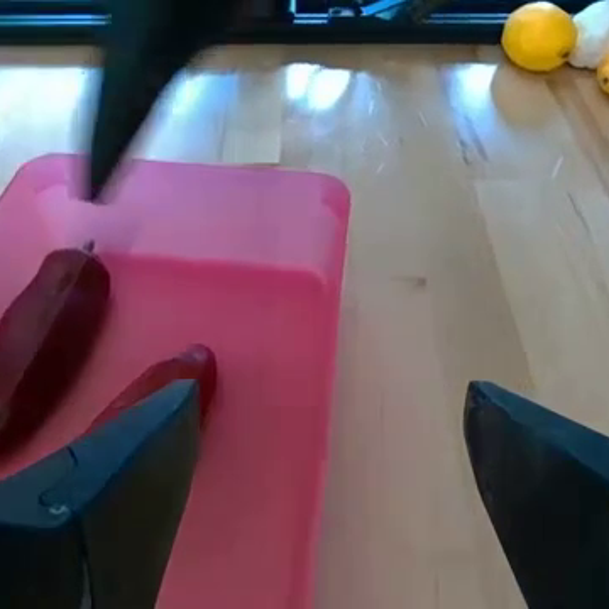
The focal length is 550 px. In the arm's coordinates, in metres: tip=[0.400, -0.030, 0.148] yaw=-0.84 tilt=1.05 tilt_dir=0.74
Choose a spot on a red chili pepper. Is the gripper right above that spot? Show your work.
Red chili pepper: pixel (41, 340)
Spot straight below the gripper: (318, 597)
Gap right in the image ≈ -0.135 m
Gap up in the image ≈ 0.109 m
Image right, in the arm's axes = (cos(yaw), sin(yaw)) = (cos(-0.84), sin(-0.84)) = (0.667, -0.745)
Image up, in the arm's axes = (-sin(yaw), cos(yaw)) = (0.745, 0.667)
Move = gap right × image right + gap up × image up = -0.135 × (0.667, -0.745) + 0.109 × (0.745, 0.667) = (-0.009, 0.173) m
Target = tip + move = (0.400, -0.030) + (-0.009, 0.173) = (0.391, 0.143) m
Length of the move = √((-0.009)² + 0.173²) = 0.173 m
Lined up (within 0.02 m)? 0.173 ≥ 0.02, so no
